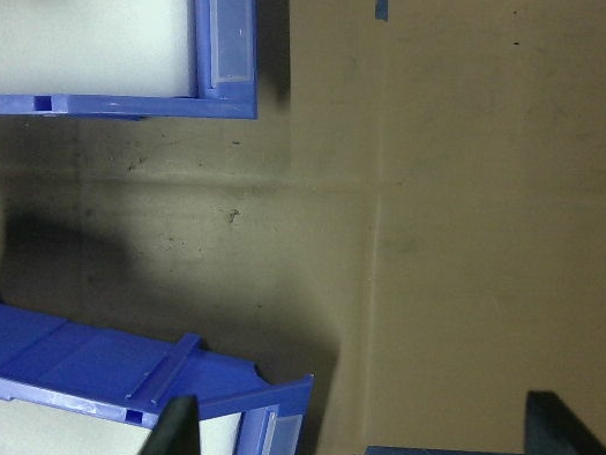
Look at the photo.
> I'd like the distance from the camera to the surface at (526, 20).
A. 41.6cm
B. 19.9cm
A
> What's the distance to the surface at (158, 195) from the camera position?
A. 46.1cm
B. 72.9cm
A
> Report the depth value at the surface at (595, 38).
A. 20.2cm
B. 41.4cm
C. 85.1cm
D. 174.6cm
B
> distance camera the surface at (247, 56)
A. 38.3cm
B. 20.6cm
A
> What is the distance between the camera and the surface at (109, 65)?
A. 42.2cm
B. 188.1cm
C. 89.1cm
D. 20.0cm
A
> Give me the depth of the surface at (15, 372).
A. 67.9cm
B. 38.1cm
C. 21.4cm
D. 12.0cm
B
